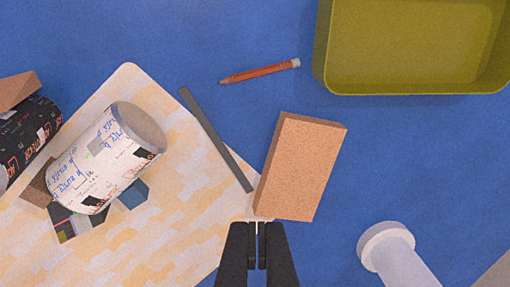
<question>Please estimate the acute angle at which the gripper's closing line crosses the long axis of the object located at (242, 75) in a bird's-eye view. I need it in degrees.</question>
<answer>12°</answer>
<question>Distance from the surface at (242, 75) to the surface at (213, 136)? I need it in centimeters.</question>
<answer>8 centimeters</answer>
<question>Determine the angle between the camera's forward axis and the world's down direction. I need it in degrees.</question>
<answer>28°</answer>
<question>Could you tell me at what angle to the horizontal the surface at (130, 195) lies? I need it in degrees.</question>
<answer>0°</answer>
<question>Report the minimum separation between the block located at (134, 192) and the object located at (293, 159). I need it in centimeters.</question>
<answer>14 centimeters</answer>
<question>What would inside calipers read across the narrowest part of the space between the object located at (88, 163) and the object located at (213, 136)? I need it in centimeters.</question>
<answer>4 centimeters</answer>
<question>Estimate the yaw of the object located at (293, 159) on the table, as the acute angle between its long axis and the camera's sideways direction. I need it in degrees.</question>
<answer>75°</answer>
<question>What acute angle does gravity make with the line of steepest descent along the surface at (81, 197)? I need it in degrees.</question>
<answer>85°</answer>
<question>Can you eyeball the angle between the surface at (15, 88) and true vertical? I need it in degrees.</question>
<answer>13°</answer>
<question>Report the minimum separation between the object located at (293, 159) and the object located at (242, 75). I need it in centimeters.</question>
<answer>5 centimeters</answer>
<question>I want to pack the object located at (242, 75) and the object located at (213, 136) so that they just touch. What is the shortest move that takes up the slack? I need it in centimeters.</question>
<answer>3 centimeters</answer>
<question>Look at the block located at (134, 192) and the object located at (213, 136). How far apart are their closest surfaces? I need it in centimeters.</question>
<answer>10 centimeters</answer>
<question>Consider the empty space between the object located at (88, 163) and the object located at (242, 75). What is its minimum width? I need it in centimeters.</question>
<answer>8 centimeters</answer>
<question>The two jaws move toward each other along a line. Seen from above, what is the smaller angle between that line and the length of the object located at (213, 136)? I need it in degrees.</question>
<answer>62°</answer>
